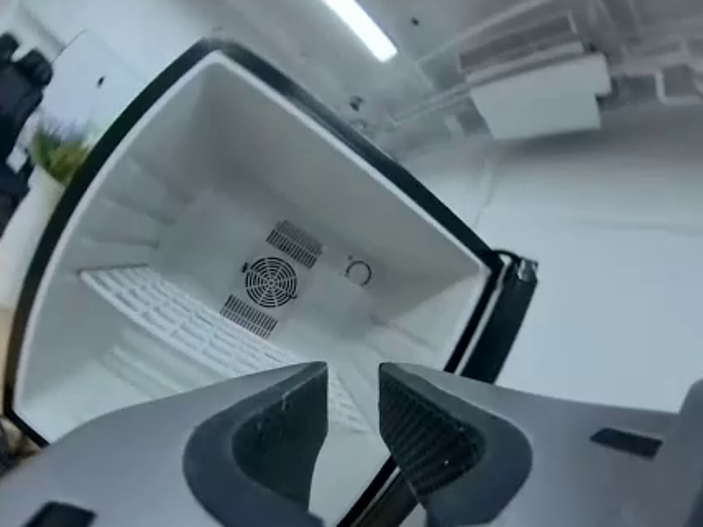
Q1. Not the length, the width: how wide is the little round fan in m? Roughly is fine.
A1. approx. 0.08 metres

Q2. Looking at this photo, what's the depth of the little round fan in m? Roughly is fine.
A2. approx. 0.38 metres

